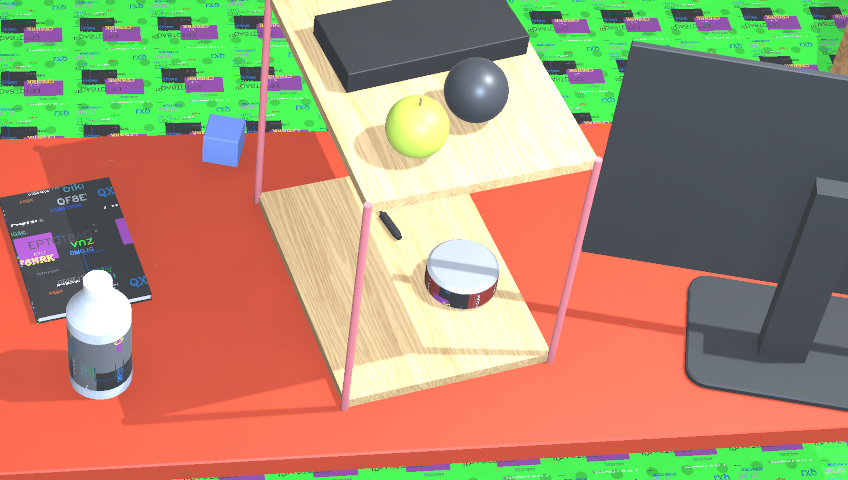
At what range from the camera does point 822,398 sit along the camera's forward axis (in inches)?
84.66

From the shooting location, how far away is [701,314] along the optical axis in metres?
2.218

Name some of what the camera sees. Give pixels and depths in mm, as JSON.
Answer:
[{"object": "plug", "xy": [390, 225], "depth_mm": 2246}, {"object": "bottle", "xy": [99, 338], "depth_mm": 1981}]

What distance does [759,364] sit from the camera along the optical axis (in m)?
2.175

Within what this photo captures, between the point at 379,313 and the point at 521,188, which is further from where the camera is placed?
the point at 521,188

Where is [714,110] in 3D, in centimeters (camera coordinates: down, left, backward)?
(-13.4, -30.1, -195.6)

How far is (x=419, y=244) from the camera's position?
88.31 inches

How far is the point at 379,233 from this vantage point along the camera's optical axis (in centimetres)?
224.8

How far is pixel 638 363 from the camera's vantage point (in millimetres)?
2170

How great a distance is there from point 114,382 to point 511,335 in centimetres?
45.3

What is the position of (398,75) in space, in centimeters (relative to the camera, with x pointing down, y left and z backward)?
(-17.1, 2.6, -196.1)

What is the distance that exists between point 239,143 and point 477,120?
475 mm

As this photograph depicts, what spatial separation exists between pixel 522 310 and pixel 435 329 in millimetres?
108

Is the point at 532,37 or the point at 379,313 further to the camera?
the point at 532,37

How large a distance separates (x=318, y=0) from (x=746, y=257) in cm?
55.3

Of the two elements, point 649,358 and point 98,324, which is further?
point 649,358

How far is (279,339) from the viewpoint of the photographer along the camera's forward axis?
2.140 metres

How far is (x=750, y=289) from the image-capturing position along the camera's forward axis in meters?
2.253
